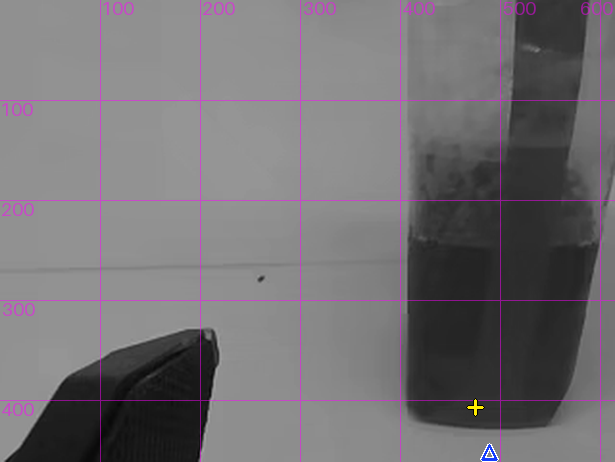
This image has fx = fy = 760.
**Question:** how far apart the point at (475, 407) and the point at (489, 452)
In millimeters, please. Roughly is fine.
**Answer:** Estimated: 12 mm.

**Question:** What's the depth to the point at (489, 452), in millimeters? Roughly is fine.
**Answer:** The depth is 177 mm.

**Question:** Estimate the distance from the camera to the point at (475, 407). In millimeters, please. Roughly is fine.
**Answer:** 179 mm from the camera.

